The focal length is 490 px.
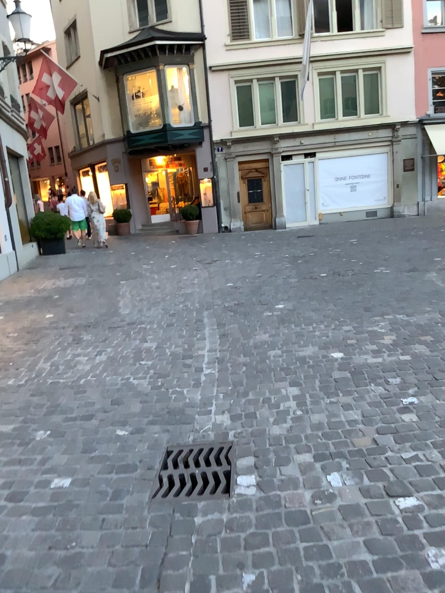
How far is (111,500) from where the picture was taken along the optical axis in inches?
88.2

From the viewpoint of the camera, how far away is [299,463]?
2396 mm

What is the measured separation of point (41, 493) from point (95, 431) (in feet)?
2.06

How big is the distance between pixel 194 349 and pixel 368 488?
2.37 metres

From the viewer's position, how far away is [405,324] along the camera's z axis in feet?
14.0

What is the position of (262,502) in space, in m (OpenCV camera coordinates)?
(0.17, 0.91, 2.13)

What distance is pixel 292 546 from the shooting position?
1.84 m

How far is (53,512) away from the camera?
2170 mm

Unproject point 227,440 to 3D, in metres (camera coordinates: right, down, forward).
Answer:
(0.03, 0.84, 2.75)

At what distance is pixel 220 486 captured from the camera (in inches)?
90.9

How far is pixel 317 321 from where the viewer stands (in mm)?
4703

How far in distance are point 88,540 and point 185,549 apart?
16.0 inches

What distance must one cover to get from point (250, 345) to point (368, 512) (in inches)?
93.3

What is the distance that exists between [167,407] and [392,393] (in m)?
1.41

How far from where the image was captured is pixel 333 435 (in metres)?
2.62

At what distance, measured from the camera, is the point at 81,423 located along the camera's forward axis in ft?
9.91

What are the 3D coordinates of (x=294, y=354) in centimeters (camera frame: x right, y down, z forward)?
(58, 51, 394)
